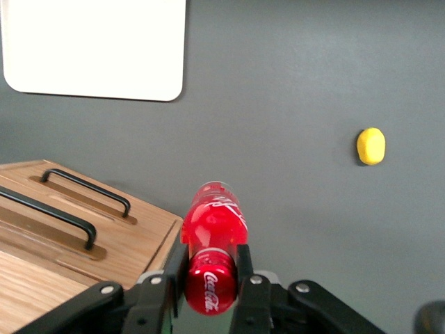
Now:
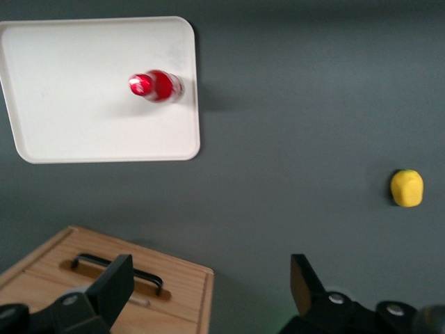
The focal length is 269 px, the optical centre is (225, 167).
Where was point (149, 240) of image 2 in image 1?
[122, 182]
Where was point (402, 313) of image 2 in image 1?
on the gripper
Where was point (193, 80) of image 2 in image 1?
[181, 27]
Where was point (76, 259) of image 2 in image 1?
[47, 174]
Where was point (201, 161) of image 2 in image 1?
[181, 105]
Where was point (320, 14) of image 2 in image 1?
out of view
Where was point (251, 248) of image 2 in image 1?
hidden
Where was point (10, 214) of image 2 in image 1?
out of view
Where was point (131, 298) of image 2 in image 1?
[97, 212]
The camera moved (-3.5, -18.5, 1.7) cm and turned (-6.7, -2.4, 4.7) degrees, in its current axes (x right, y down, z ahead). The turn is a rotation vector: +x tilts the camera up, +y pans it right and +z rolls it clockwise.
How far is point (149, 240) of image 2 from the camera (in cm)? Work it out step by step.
Same point in image 1: (122, 182)
Lens distortion: small
With the camera's turn undone = (122, 182) rotated by (6.7, 2.4, -4.7) degrees = (135, 158)
Parallax in y = 158 - 240 = -82 px
Pixels from centre = 158 - 167 = -9 px
Depth = (focal length * move down - pixels from centre * move ahead) / parallax = (269 * (-18.5) - (-9) * 1.7) / (-82) = (-4976.5 - (-15.3)) / (-82) = -4961.2 / (-82) = 60.5 cm
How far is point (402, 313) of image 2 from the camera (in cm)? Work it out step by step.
Same point in image 1: it moves with the camera, so can't triangulate
Estimated depth: about 8.5 cm
